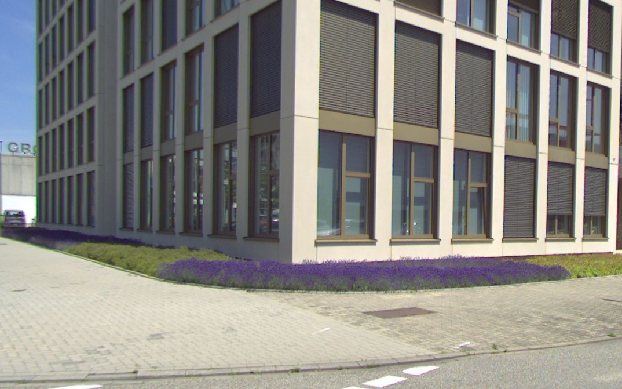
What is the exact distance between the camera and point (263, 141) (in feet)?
59.9

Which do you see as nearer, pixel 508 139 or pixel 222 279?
pixel 222 279

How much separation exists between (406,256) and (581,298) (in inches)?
247

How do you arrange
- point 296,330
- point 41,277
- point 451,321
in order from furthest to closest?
point 41,277, point 451,321, point 296,330

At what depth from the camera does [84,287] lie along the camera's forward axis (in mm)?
12432

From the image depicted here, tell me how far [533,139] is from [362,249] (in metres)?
9.46

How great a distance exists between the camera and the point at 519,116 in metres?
21.2

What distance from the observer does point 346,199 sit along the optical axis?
17007mm

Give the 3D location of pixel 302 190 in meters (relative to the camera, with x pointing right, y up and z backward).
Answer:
(-0.19, 0.09, -15.72)

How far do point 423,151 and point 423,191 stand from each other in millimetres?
1249

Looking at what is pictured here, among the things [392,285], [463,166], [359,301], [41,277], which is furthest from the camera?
[463,166]

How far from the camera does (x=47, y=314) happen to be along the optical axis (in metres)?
9.54

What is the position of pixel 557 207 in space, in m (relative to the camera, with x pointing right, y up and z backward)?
(9.98, -0.49, -22.29)

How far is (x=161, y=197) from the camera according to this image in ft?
81.7

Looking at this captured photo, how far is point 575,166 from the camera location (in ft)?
75.2

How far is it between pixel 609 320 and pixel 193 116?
56.4ft

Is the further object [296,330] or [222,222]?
[222,222]

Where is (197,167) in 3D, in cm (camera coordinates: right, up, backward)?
(-403, 91, -2167)

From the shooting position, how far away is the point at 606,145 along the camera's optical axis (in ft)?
80.6

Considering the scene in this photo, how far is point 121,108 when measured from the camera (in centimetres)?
2958

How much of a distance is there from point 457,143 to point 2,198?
195 ft

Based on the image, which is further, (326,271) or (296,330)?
(326,271)

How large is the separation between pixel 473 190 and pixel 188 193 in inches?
421
